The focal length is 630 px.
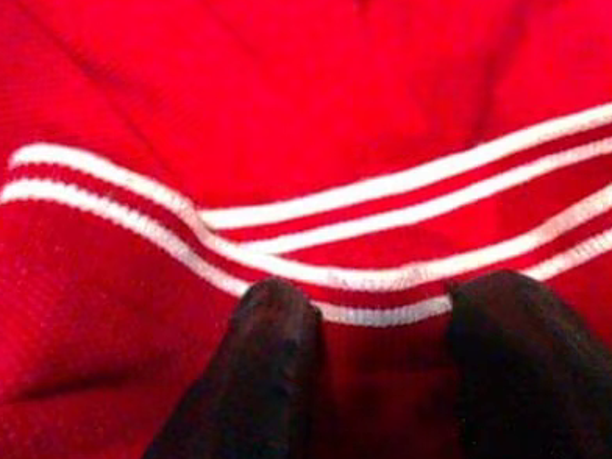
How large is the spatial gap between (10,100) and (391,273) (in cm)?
6.7

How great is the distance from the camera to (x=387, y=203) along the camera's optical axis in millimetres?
113

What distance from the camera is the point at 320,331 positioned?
0.086m

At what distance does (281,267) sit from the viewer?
4.05 inches

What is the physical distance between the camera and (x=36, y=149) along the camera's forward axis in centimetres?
9.1

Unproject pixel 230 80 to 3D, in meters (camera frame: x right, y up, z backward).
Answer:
(-0.014, 0.028, -0.121)

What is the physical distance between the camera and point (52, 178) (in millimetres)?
84

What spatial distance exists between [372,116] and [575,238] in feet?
0.157

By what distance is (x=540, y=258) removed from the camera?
3.98 inches

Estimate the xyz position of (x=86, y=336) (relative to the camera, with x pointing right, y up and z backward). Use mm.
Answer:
(-28, -14, -80)

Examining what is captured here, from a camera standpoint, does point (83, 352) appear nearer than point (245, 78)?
Yes

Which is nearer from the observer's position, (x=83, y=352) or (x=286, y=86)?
(x=83, y=352)

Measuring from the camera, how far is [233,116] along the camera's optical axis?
0.384 ft

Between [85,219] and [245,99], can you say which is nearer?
[85,219]

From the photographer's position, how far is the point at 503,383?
0.239ft

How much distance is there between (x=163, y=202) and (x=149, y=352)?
0.072 feet

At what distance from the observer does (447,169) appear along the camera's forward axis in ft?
0.375

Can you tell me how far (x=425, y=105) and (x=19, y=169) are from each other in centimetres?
7.6

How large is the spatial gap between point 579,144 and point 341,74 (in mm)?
49

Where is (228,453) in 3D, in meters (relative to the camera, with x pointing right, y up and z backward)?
(-0.007, -0.022, -0.060)

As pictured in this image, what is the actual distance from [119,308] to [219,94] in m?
0.049
